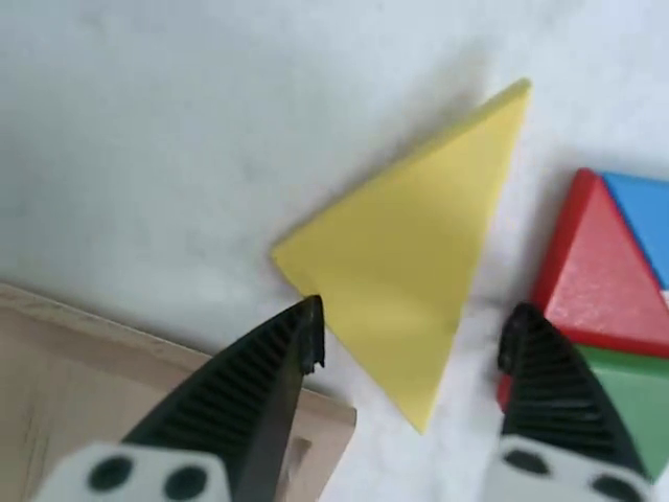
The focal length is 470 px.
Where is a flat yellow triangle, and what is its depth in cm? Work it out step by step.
Location: (408, 230)
Edges: (323, 209), (479, 258)
Apparent size = √((479 - 323)² + (258 - 209)²) = 164 px
True size ≈ 4.4 cm
Depth = focal length × true size / apparent size = 470 × 4.4 / 164 = 12.6 cm
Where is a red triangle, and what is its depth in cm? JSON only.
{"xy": [602, 263], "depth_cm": 12.3}
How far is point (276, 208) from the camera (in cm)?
13.4
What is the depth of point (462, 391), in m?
0.156
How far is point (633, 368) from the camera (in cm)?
12.7
